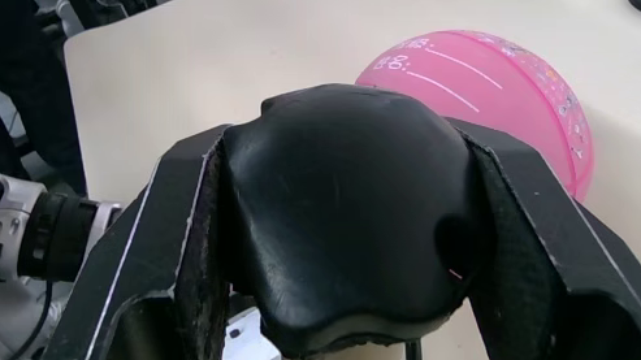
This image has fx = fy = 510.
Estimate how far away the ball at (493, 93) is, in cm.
32.7
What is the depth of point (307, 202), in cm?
6.9
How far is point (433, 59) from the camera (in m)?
0.334
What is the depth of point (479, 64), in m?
0.320
